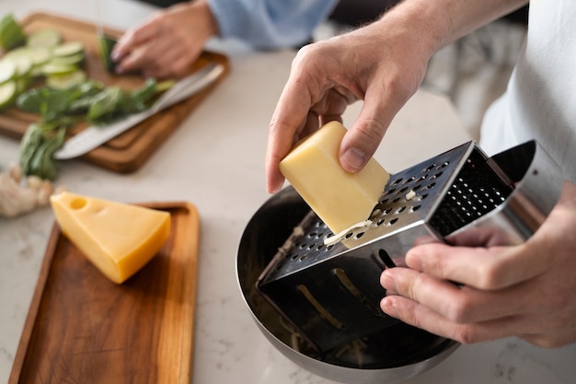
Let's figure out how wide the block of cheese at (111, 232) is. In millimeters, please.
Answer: 64
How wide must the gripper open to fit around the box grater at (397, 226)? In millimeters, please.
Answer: 98
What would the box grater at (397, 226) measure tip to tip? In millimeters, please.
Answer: 238
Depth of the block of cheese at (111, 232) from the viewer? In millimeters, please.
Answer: 799
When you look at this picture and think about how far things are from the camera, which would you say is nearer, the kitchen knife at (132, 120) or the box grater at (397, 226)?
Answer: box grater
